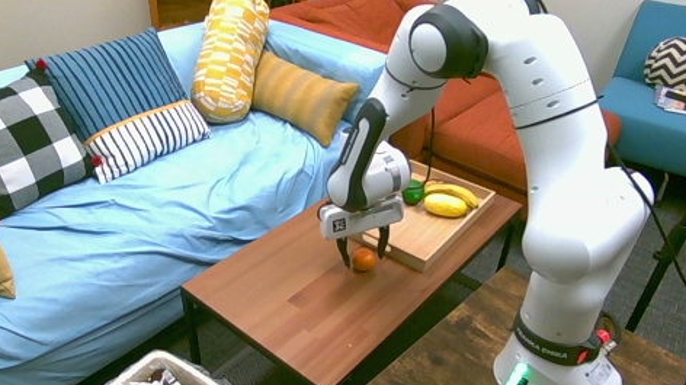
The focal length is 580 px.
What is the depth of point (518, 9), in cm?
82.4
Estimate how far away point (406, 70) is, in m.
0.95
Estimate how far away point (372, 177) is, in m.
1.12
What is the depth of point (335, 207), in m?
1.29
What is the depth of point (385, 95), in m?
1.00
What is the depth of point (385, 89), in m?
1.00
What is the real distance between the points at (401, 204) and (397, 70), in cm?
41.6
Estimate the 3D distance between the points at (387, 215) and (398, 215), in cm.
3.0
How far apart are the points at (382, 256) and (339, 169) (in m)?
0.35
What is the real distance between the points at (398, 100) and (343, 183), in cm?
20.2
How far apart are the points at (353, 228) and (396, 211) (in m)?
0.11
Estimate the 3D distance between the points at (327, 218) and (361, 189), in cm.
19.9
